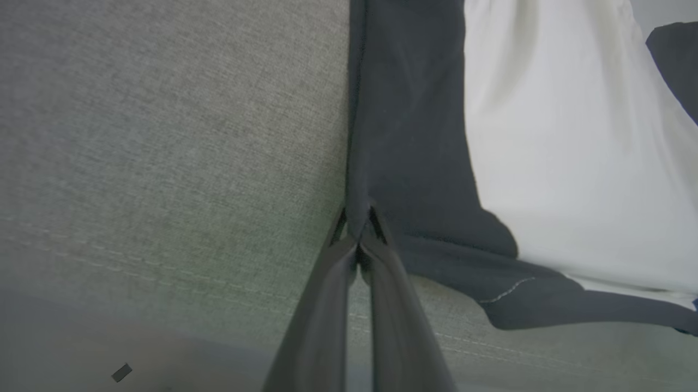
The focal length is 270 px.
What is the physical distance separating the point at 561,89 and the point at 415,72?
0.138 metres

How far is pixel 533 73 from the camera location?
218 mm

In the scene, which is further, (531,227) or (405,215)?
(531,227)

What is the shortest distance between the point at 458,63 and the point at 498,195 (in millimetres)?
107

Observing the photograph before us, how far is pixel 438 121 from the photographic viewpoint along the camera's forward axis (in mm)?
199

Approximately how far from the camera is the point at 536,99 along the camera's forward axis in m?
0.223

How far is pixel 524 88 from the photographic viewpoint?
21.9 cm

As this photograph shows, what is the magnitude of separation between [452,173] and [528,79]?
110 mm

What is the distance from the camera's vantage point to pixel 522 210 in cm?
21.3

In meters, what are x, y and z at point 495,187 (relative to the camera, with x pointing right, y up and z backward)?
(0.118, -0.001, -0.210)

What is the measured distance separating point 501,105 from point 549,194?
0.085m

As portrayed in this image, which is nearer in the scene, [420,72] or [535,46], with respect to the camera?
[420,72]

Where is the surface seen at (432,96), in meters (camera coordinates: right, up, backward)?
(0.064, 0.067, -0.199)

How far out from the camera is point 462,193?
19.9 centimetres

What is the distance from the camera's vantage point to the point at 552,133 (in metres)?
0.225

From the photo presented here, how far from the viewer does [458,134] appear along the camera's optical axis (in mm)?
203

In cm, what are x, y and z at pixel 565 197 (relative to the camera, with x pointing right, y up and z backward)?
(18.4, -1.0, -22.0)

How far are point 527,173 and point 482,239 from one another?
0.234ft

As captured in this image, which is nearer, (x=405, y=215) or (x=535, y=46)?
(x=405, y=215)

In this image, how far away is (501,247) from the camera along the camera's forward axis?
205 mm

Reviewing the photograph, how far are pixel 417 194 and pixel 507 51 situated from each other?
0.142m
